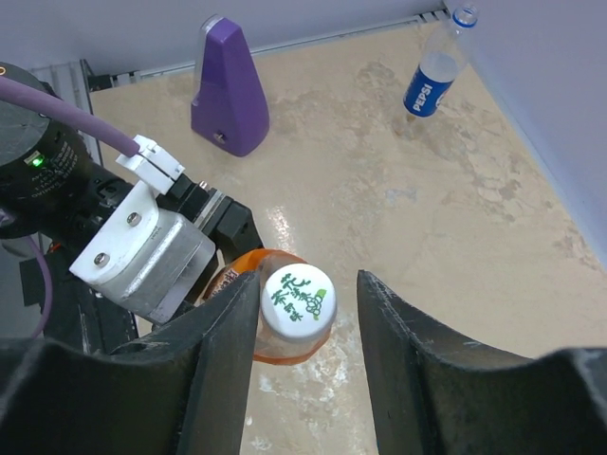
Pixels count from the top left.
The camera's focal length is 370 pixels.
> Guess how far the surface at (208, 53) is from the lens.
46.0 centimetres
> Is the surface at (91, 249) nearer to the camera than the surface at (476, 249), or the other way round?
the surface at (91, 249)
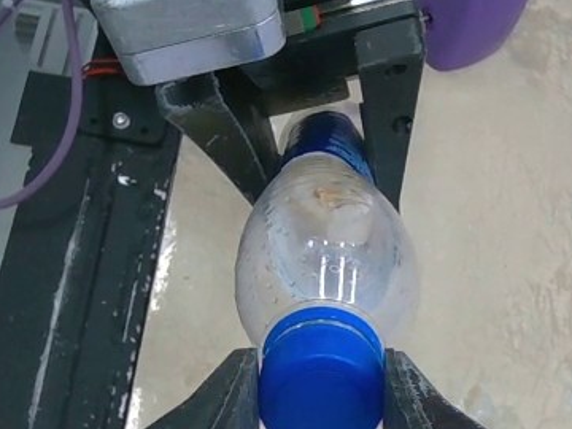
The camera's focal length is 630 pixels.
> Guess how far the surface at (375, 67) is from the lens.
20.2 centimetres
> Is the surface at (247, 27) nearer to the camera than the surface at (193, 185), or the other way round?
the surface at (247, 27)
